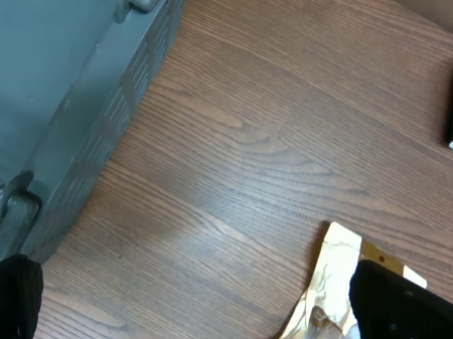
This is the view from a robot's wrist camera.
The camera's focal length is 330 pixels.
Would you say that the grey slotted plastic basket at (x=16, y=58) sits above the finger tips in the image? Yes.
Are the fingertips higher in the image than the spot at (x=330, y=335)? Yes.
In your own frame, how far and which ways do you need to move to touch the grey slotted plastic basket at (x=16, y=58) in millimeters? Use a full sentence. Measured from the fingertips in the gripper frame, the grey slotted plastic basket at (x=16, y=58) lies 219 mm to the left, 7 mm up and 343 mm forward.
